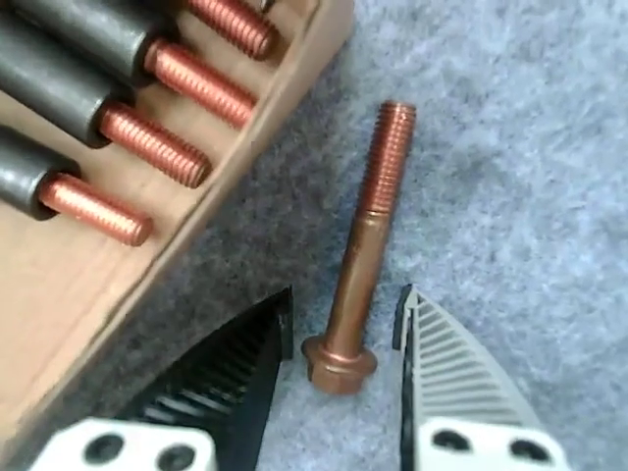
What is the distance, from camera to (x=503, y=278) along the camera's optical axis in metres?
0.107

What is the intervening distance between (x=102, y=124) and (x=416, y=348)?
87mm

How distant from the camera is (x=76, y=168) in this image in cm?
11.0

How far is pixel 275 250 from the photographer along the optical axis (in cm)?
11.3

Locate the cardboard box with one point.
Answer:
[245,167]

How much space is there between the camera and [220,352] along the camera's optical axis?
0.098 m

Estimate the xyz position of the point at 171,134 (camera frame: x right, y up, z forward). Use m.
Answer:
(-0.032, 0.022, 0.104)

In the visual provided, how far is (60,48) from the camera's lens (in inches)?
3.89

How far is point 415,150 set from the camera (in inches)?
3.99

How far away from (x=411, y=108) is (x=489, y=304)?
0.168ft

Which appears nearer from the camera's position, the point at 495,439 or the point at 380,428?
the point at 495,439

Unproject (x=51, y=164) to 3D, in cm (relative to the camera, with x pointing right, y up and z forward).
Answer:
(-6.0, 1.6, 10.5)

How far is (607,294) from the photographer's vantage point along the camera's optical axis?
0.106 metres

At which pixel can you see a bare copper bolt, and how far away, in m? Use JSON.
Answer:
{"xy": [365, 235], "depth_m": 0.105}

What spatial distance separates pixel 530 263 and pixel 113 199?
101mm

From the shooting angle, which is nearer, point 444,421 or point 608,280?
point 444,421

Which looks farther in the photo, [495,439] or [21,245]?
[21,245]

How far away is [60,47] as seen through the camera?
0.099 m
